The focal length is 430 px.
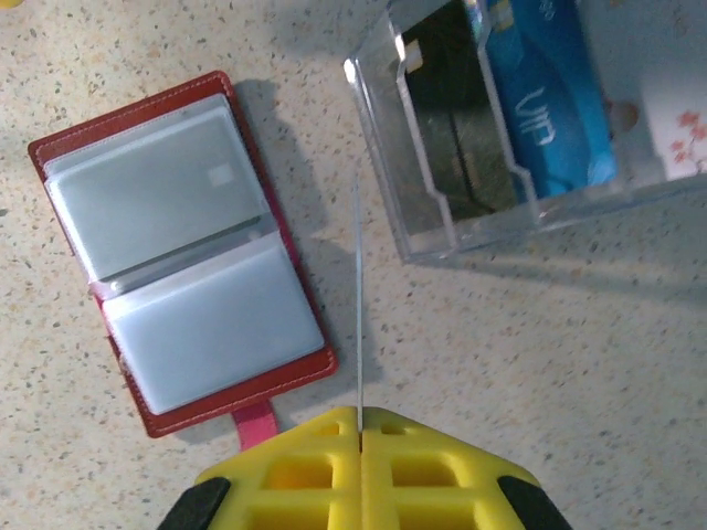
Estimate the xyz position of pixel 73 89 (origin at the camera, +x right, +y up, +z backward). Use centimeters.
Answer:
(-14.0, 8.9, -21.2)

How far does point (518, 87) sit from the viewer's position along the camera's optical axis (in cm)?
17.3

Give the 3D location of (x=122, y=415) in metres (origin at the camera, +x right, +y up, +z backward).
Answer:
(-0.122, -0.076, -0.224)

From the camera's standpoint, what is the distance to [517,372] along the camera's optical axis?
0.731 feet

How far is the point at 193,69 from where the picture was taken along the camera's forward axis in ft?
0.69

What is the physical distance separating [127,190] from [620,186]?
21.2cm

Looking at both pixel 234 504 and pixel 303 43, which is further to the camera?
pixel 303 43

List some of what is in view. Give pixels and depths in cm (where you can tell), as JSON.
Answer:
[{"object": "blue card", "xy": [547, 99], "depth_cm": 16.7}, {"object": "clear box", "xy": [464, 226]}, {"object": "black card", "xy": [453, 122], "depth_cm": 17.9}]

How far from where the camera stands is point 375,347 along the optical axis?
22.2 cm

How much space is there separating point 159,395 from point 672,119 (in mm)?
250

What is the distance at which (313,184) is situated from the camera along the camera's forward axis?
21.6cm

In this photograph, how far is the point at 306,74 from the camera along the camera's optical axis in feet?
0.69

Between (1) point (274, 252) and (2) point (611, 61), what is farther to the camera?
(1) point (274, 252)

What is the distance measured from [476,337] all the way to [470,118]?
0.354 feet

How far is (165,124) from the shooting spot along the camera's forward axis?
205 mm

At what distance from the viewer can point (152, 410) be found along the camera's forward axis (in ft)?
0.70

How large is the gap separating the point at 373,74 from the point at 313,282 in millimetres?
104

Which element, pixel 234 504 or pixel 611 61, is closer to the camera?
pixel 234 504
